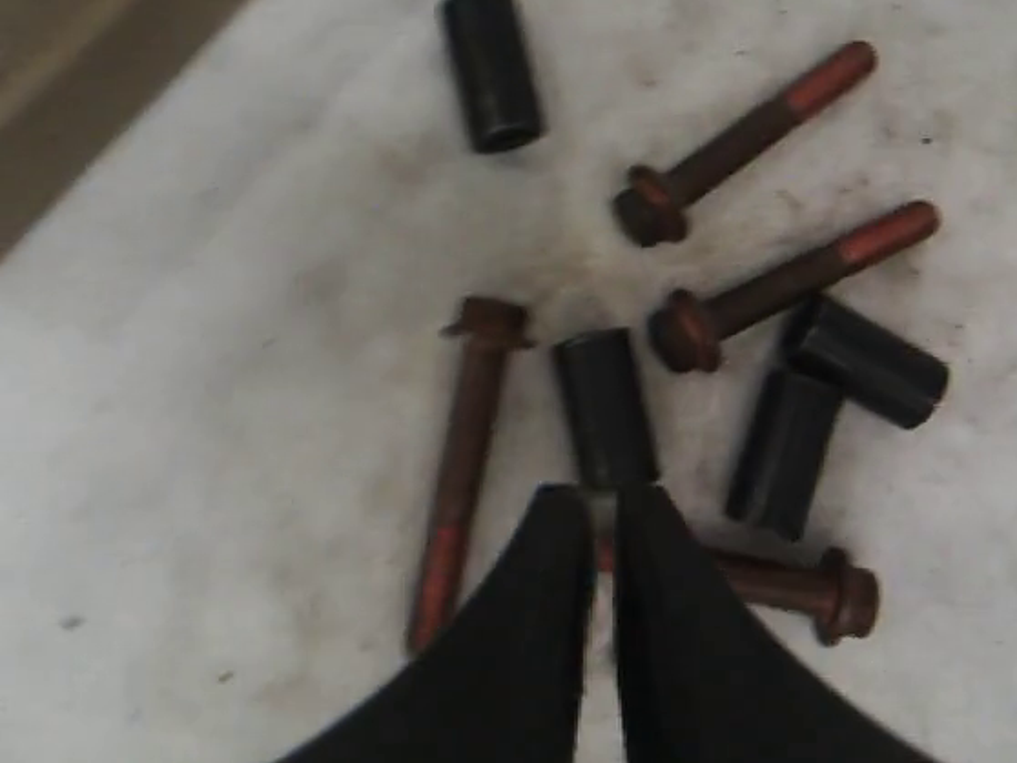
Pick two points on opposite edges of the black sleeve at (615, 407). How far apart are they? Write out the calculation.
Real size ≈ 1.7 cm
Edge pixels: (567, 419), (645, 401)
Size in pixels = √((645 − 567)² + (419 − 401)²) = 80 px
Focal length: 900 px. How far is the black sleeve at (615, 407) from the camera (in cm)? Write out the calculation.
Depth = focal length × real size / size in pixels = 900 × 1.7 / 80 = 19.1 cm
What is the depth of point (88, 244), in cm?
19.1
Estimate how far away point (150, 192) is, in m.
0.194
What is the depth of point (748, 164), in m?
0.214
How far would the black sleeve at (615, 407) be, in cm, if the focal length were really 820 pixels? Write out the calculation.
Depth = focal length × real size / size in pixels = 820 × 1.7 / 80 = 17.4 cm
